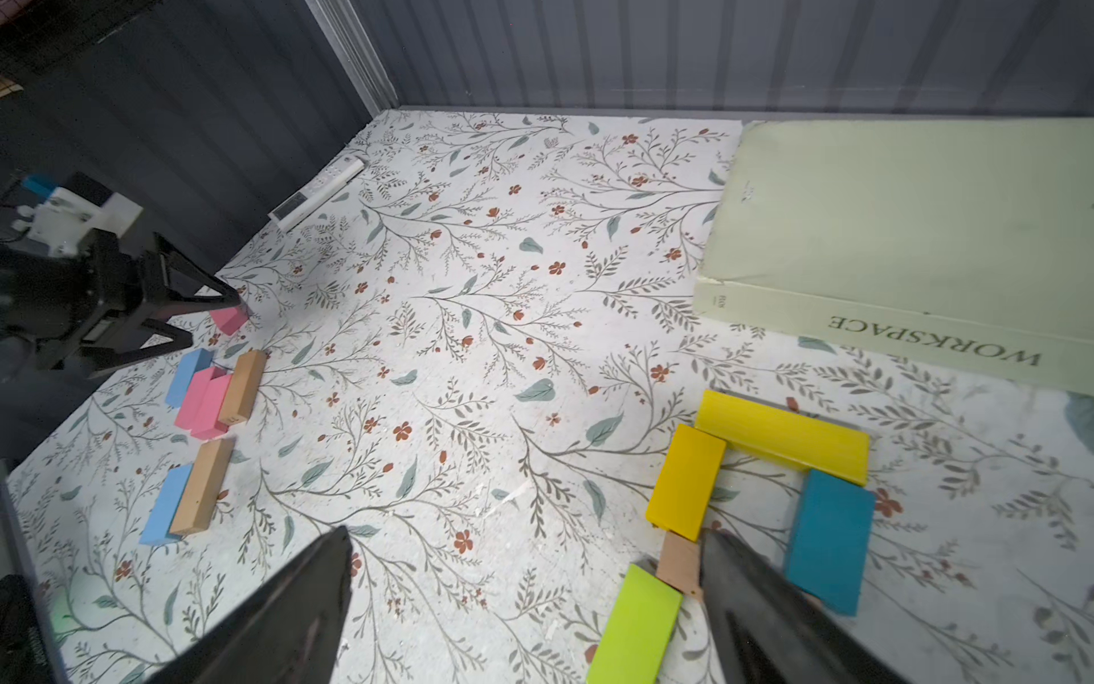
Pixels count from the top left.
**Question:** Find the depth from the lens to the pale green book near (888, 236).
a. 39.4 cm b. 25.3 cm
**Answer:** b. 25.3 cm

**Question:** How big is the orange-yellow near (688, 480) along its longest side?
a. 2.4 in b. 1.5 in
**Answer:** a. 2.4 in

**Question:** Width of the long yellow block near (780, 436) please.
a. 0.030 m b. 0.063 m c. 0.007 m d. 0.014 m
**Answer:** a. 0.030 m

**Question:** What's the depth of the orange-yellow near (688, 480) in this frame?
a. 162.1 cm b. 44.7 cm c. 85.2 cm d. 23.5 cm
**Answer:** d. 23.5 cm

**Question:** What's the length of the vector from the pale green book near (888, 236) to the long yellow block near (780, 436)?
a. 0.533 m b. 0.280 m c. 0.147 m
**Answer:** c. 0.147 m

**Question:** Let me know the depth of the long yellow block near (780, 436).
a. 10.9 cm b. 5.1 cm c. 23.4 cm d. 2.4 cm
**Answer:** c. 23.4 cm

